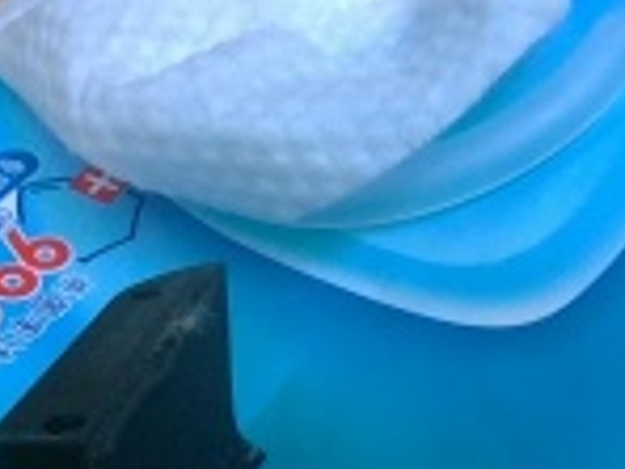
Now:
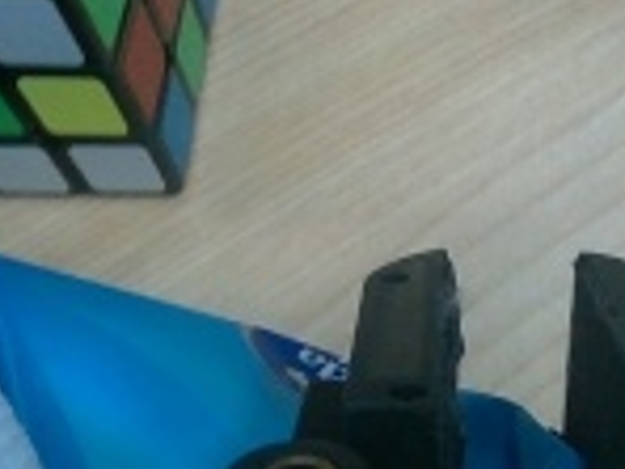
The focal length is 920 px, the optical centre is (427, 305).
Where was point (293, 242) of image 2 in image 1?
out of view
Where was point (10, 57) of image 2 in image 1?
out of view
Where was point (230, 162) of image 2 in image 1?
out of view
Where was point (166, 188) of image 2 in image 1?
out of view
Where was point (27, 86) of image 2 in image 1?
out of view
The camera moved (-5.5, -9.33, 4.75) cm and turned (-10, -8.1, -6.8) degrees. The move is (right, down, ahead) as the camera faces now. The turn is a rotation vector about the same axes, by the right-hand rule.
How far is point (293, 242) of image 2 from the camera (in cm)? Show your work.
In image 1: out of view, so can't triangulate
Depth ~ 17.1 cm
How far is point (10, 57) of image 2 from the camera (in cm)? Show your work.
In image 1: out of view, so can't triangulate
Depth ~ 13.9 cm
